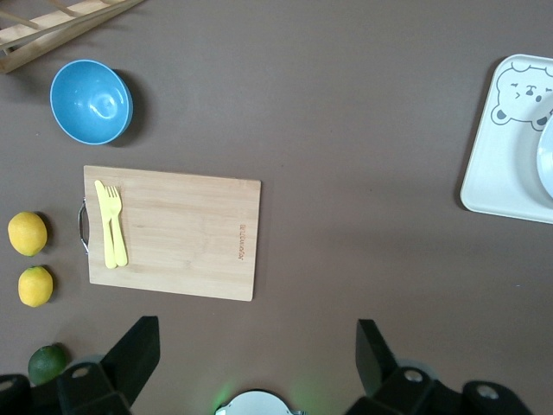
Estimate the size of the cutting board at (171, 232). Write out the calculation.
True size ≈ 32.5 cm
Edge pixels: (89, 225), (256, 241)
Size in the image = √((256 - 89)² + (241 - 225)²) = 168 px
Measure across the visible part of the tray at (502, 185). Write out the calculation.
True size ≈ 27.0 cm
Edge pixels: (506, 58), (506, 216)
Size in the image = 216 - 58 = 158 px
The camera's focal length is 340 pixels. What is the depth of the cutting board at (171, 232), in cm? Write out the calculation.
Depth = focal length · true size / size in the image = 340 · 32.5 / 168 = 65.8 cm
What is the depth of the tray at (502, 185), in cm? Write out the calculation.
Depth = focal length · true size / size in the image = 340 · 27.0 / 158 = 58.1 cm
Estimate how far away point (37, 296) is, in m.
0.65
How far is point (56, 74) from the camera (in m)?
0.54
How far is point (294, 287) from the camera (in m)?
0.66
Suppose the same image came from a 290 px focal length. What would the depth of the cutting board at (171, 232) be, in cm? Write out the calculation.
Depth = focal length · true size / size in the image = 290 · 32.5 / 168 = 56.1 cm
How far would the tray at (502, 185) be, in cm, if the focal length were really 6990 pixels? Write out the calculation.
Depth = focal length · true size / size in the image = 6990 · 27.0 / 158 = 1194.5 cm
